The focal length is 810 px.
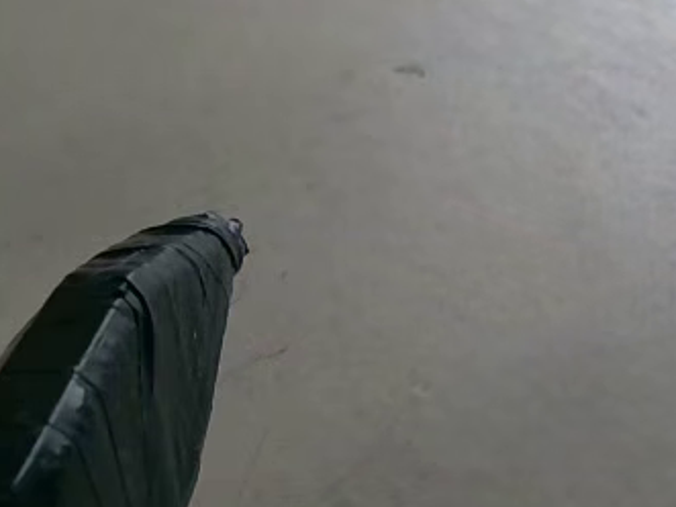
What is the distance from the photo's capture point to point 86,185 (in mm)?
169

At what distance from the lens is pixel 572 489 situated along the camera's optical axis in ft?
0.47

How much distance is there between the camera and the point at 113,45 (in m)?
0.20

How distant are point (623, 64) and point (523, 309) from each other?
3.82 inches

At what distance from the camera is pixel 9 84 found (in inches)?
7.22

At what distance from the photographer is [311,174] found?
0.593ft

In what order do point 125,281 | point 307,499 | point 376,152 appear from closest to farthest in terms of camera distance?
point 125,281 < point 307,499 < point 376,152

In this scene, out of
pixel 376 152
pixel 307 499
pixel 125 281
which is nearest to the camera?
pixel 125 281

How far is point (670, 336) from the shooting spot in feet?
0.54

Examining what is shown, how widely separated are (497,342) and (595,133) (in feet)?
0.24

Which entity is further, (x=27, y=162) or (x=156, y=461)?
(x=27, y=162)

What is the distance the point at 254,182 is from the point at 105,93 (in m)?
0.04

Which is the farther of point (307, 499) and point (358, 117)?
point (358, 117)

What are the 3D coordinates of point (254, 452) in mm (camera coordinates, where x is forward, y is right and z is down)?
(139, -13, 33)

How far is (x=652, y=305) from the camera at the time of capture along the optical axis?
170mm

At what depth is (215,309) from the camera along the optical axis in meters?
0.10

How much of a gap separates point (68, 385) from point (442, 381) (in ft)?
0.32

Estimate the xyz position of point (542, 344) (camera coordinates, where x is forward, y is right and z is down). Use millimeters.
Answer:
(161, 41, 18)

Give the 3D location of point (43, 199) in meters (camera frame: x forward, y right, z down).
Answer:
(0.166, -0.058, -0.011)

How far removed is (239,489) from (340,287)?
0.147ft

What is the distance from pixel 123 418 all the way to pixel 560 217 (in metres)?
0.13

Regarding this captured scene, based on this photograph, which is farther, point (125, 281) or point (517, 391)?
point (517, 391)

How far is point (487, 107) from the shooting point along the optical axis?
0.20 metres
